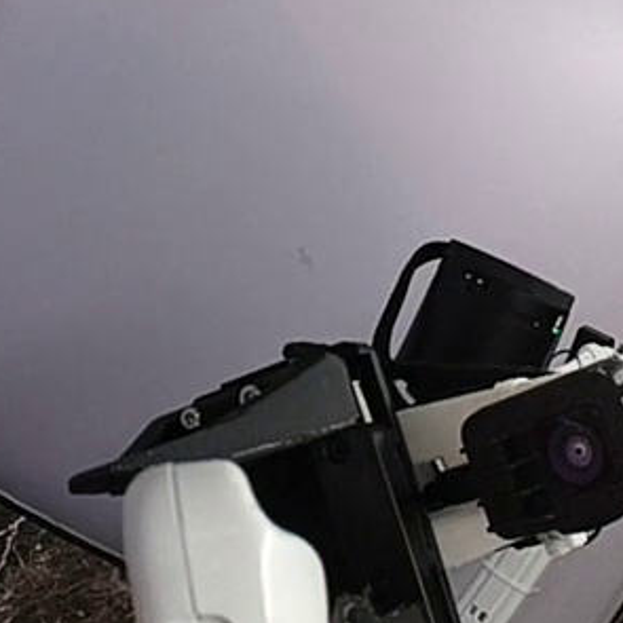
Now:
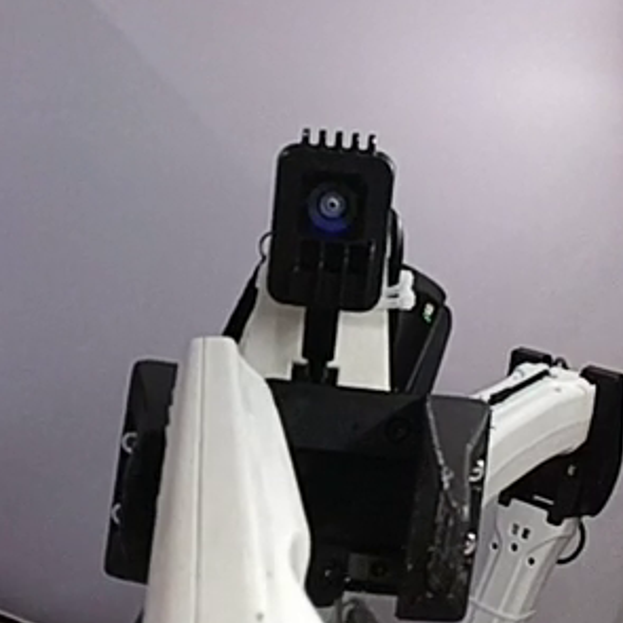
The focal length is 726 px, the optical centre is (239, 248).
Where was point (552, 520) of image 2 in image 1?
hidden
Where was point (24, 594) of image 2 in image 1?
[24, 476]
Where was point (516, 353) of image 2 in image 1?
[582, 331]
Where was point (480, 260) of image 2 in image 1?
[549, 222]
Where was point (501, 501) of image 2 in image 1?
hidden
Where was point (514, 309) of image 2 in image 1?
[575, 281]
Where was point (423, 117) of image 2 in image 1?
[519, 65]
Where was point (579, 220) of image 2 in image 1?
out of view
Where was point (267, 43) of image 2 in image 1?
out of view
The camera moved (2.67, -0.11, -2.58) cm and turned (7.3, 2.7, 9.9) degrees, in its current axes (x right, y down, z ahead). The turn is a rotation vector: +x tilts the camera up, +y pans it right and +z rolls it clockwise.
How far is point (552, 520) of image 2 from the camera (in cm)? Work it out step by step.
Same point in image 1: hidden, so can't triangulate
Depth ≈ 48.8 cm
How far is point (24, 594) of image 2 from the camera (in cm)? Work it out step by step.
Same point in image 1: (24, 476)
Lens distortion: too large to triangulate
Depth ≈ 82.9 cm
